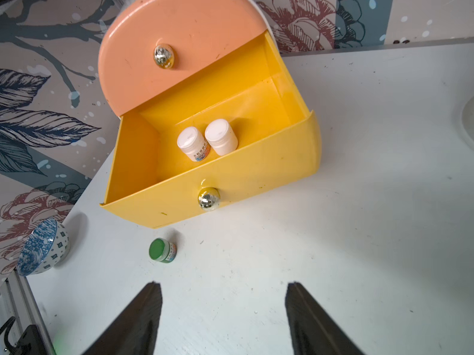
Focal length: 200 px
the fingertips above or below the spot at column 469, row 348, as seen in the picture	Above.
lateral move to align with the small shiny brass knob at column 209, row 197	Left: 0.013m.
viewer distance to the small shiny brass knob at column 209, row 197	0.197m.
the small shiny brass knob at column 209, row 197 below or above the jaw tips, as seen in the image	Above.
